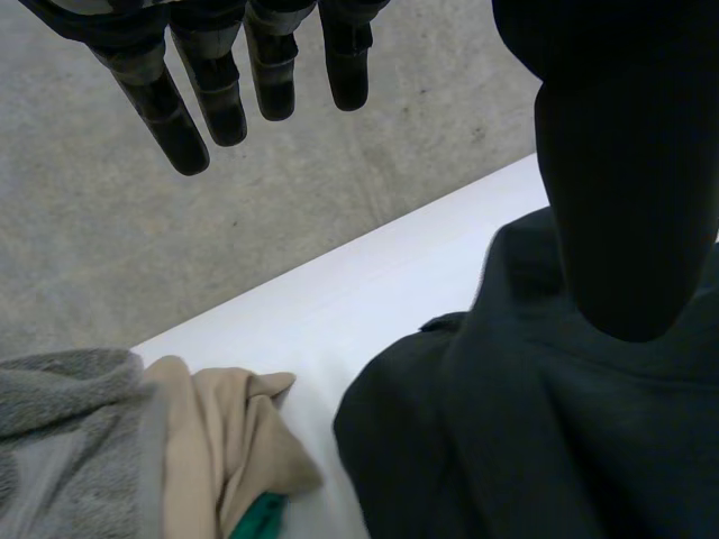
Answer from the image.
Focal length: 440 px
Question: So which is further, the point at (529, 131) or the beige cloth at (225, 439)? Use a full sentence.
Answer: Ranking the point at (529, 131) and the beige cloth at (225, 439) by depth, the farther comes out as the point at (529, 131).

Question: Find the depth of the point at (111, 134). Use a full sentence.
Answer: The camera sees the point at (111, 134) at a depth of 21.9 in.

Question: Tell me the distance between the camera and the point at (23, 336). Use a full sentence.
Answer: The distance between the lens and the point at (23, 336) is 23.2 in.

